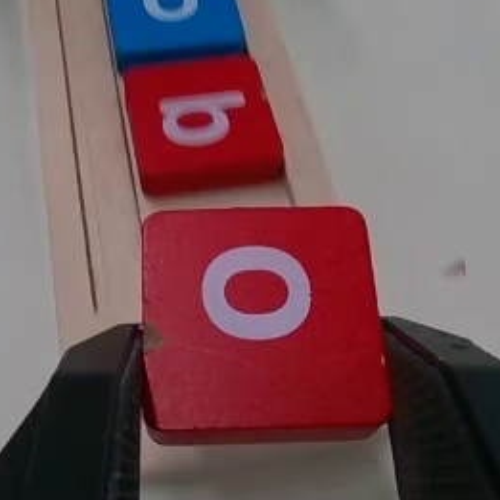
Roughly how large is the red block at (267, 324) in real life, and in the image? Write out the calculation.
Physical span ≈ 3.0 cm
Endpoints: (144, 328), (378, 321)
Span in the image = √((378 - 144)² + (328 - 321)²) = 234 px
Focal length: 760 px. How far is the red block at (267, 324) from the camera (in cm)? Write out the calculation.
Depth = focal length × physical span / span in the image = 760 × 3.0 / 234 = 9.7 cm
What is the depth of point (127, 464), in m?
0.078
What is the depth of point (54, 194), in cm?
16.4
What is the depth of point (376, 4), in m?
0.199
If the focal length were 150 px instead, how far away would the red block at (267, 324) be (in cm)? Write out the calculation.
Depth = focal length × physical span / span in the image = 150 × 3.0 / 234 = 1.9 cm
